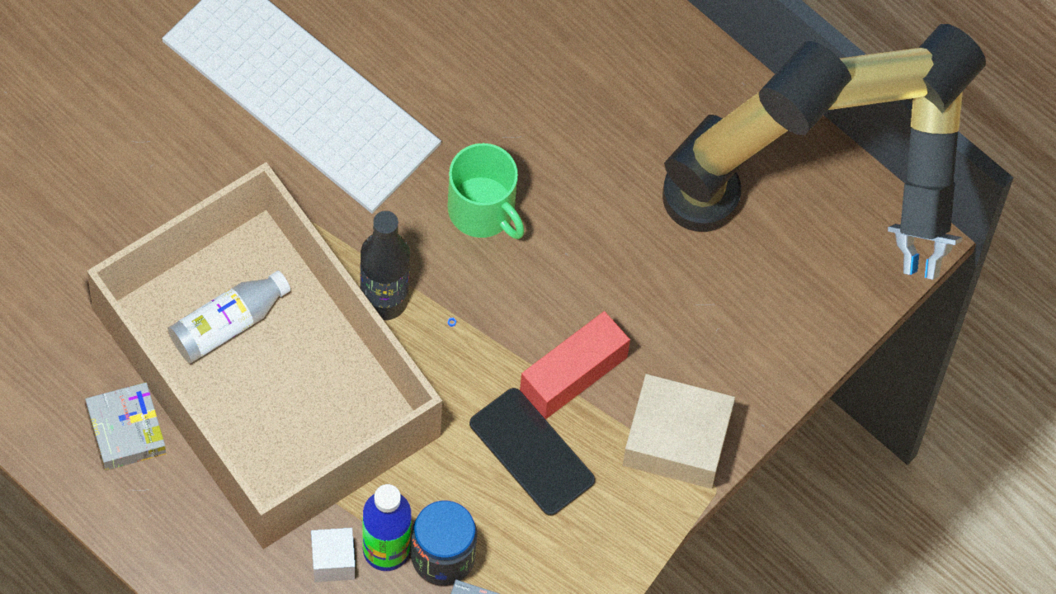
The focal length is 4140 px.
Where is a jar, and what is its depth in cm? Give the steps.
Position in the image: (444, 543)
Edges: (412, 542), (476, 542)
Span in the image = 476 − 412 = 64 px
Actual span ≈ 7.6 cm
Depth = focal length × actual span ÷ span in the image = 4140 × 7.6 ÷ 64 = 491.6 cm
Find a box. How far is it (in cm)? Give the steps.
Position in the image: (678, 431)
Edges: (666, 476), (690, 385)
Span in the image = √((690 − 666)² + (476 − 385)²) = 94 px
Actual span ≈ 11.4 cm
Depth = focal length × actual span ÷ span in the image = 4140 × 11.4 ÷ 94 = 502.1 cm
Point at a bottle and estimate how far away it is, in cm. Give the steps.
Position in the image: (226, 316)
Edges: (176, 347), (285, 279)
Span in the image = √((285 − 176)² + (347 − 279)²) = 128 px
Actual span ≈ 16.1 cm
Depth = focal length × actual span ÷ span in the image = 4140 × 16.1 ÷ 128 = 520.7 cm
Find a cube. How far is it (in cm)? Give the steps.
Position in the image: (332, 554)
Edges: (331, 530), (334, 580)
Span in the image = √((334 − 331)² + (580 − 530)²) = 50 px
Actual span ≈ 6.1 cm
Depth = focal length × actual span ÷ span in the image = 4140 × 6.1 ÷ 50 = 505.1 cm
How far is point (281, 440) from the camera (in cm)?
505.6
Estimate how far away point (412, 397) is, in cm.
504.3
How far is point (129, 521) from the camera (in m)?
5.011
